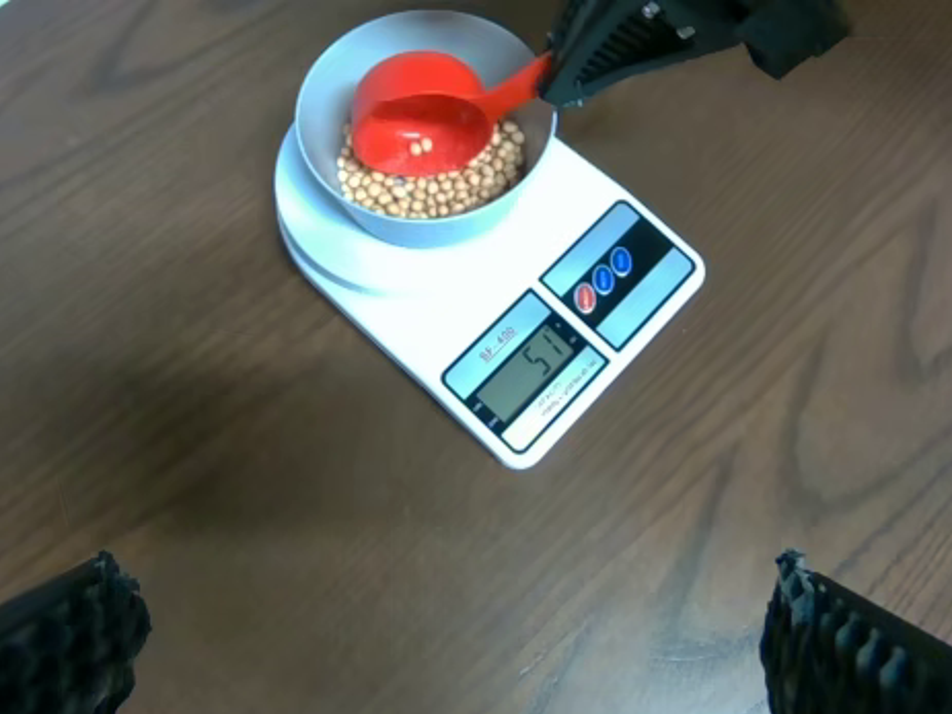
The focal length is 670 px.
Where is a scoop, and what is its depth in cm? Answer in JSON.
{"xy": [422, 103], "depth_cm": 29.2}
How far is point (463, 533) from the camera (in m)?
0.33
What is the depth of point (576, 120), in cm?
40.5
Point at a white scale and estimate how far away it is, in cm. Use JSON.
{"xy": [515, 317], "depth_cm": 33.9}
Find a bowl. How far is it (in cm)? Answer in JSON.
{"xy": [385, 38], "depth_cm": 32.9}
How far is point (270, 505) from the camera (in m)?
0.33
